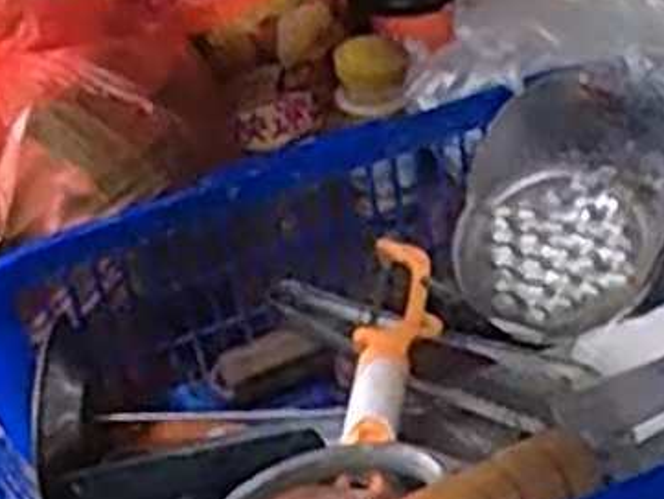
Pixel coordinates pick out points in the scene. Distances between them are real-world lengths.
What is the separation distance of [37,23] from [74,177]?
81 millimetres

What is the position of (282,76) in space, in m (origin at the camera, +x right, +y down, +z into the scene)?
(-0.027, -0.094, 0.752)

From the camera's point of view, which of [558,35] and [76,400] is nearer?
[76,400]

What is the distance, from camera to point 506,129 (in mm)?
637

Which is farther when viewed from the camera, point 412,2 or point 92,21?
point 412,2

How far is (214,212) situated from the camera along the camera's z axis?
595mm

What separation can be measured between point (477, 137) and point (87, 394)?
0.215 metres

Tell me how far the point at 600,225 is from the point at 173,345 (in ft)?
0.655

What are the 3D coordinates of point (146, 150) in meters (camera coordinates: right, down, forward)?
(-0.077, -0.041, 0.577)

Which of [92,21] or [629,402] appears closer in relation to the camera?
[629,402]

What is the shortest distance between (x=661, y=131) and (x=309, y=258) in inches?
6.58

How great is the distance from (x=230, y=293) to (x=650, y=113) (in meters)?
0.203

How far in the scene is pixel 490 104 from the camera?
2.095 ft

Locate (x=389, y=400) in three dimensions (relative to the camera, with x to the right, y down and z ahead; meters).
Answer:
(0.022, 0.059, 0.542)

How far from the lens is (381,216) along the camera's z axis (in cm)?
64.0

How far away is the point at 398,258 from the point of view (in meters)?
0.598

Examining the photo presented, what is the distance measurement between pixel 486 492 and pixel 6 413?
238 millimetres

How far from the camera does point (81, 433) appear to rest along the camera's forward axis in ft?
1.828

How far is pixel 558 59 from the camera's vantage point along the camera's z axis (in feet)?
2.081

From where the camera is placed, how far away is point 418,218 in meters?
0.645

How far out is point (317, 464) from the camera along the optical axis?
1.639 feet

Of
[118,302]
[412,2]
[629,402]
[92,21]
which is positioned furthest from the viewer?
[412,2]

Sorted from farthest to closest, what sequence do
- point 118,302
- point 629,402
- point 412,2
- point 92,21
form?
point 412,2 → point 92,21 → point 118,302 → point 629,402
